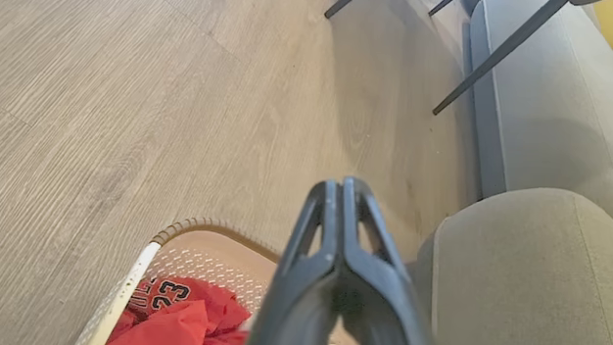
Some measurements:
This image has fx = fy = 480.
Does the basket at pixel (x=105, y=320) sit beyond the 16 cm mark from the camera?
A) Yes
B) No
A
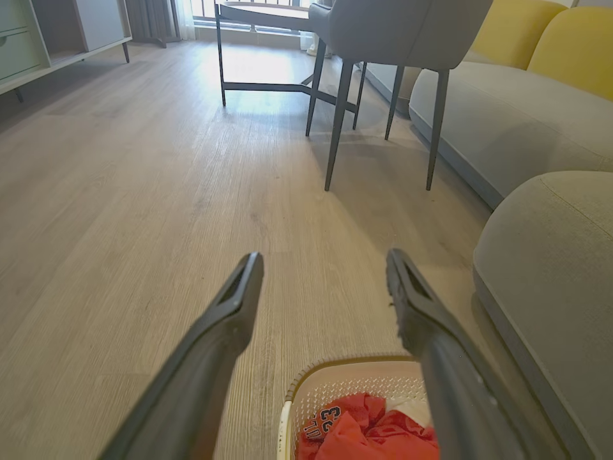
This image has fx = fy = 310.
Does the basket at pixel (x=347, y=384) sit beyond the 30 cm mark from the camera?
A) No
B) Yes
B
